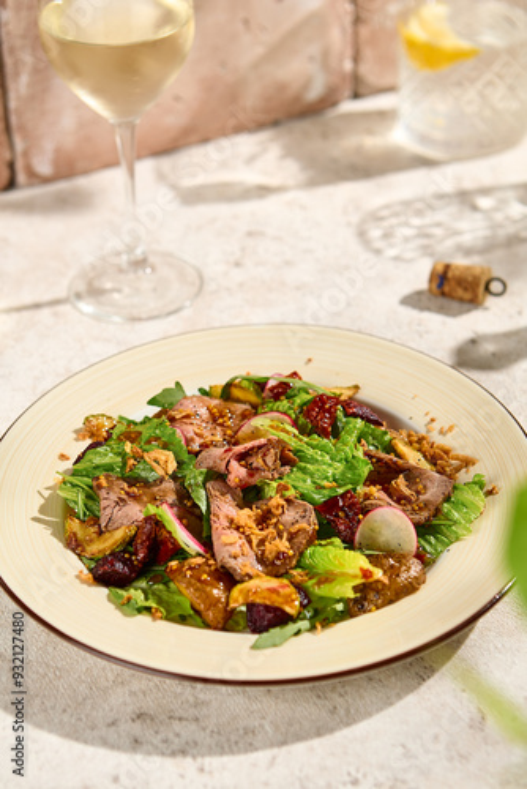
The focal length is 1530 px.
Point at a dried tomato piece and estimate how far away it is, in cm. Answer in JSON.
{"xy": [343, 515], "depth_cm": 69.7}
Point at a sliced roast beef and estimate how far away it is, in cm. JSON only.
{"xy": [257, 532], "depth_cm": 68.1}
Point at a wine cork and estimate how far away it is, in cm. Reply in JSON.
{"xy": [464, 281], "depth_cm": 94.3}
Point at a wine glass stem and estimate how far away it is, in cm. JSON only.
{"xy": [131, 223], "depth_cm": 97.6}
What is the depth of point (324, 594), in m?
0.658
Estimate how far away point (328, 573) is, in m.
0.662
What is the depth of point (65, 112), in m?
1.075
